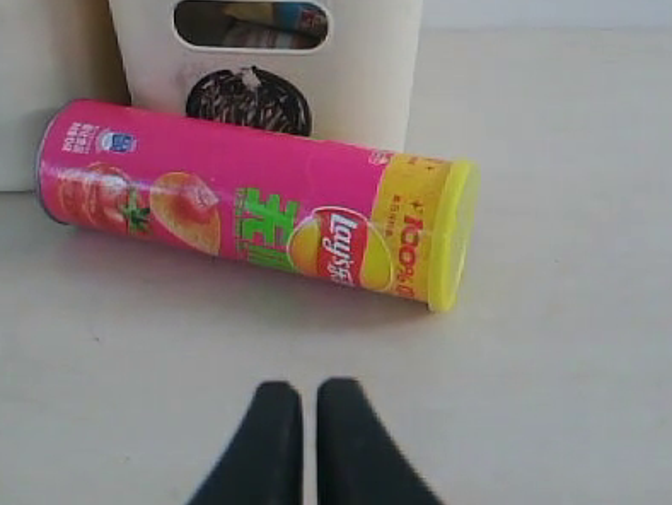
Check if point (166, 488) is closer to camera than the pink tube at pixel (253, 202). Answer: Yes.
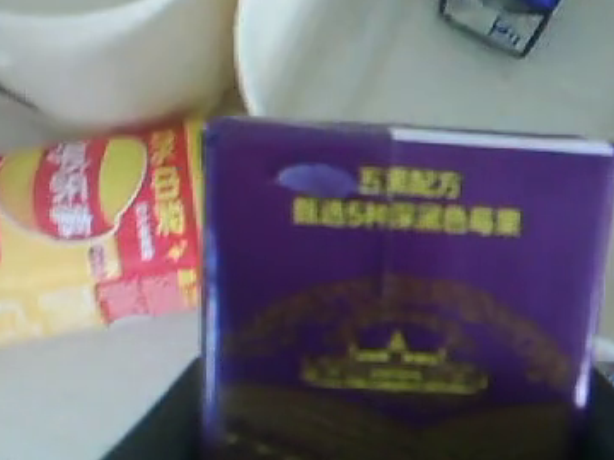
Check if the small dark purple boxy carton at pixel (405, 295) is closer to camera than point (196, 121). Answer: Yes.
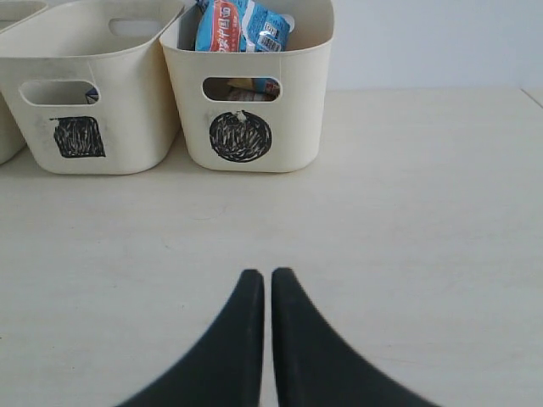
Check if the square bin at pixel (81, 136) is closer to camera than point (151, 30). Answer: Yes.
